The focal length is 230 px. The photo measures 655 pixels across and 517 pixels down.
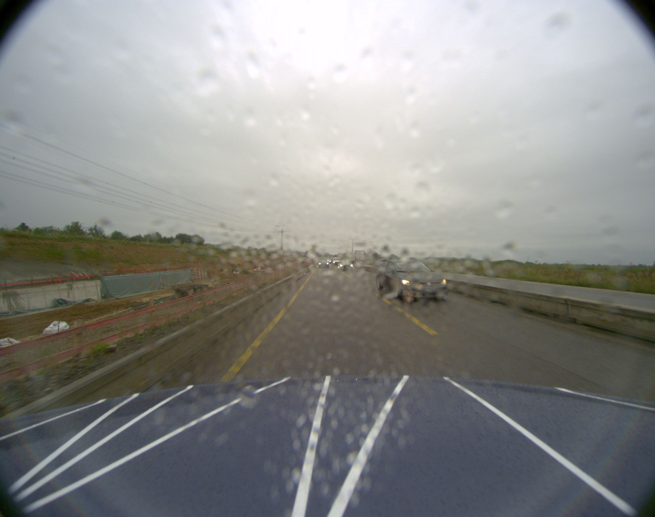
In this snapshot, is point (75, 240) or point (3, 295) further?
point (75, 240)

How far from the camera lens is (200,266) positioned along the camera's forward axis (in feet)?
170

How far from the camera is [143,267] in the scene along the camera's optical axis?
39.5m

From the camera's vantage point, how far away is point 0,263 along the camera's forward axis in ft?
78.7

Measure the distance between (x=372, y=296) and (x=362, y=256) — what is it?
54.8 meters

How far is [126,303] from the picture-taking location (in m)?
24.9

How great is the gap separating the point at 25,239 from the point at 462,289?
4781 cm

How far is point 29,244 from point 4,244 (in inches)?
86.5

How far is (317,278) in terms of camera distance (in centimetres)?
1904

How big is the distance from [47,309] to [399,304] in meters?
35.0

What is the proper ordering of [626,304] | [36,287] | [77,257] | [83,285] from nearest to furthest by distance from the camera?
[626,304]
[36,287]
[83,285]
[77,257]

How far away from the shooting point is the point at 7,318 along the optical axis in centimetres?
2004

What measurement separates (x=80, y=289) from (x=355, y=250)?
54.6 meters

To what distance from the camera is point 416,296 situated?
925cm

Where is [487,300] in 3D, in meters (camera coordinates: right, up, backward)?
(5.44, -1.33, -7.87)

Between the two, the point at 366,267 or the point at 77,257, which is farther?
the point at 77,257

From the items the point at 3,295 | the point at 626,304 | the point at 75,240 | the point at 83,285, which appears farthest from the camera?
the point at 75,240

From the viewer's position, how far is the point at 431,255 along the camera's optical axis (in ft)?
98.7

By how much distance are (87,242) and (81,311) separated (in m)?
23.0

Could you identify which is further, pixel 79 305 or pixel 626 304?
pixel 79 305

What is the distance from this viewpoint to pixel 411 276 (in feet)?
29.3

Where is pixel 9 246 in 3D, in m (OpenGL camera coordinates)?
(-36.85, 1.74, -26.52)

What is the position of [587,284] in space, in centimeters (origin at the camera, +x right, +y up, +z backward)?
(1339, -123, -1191)
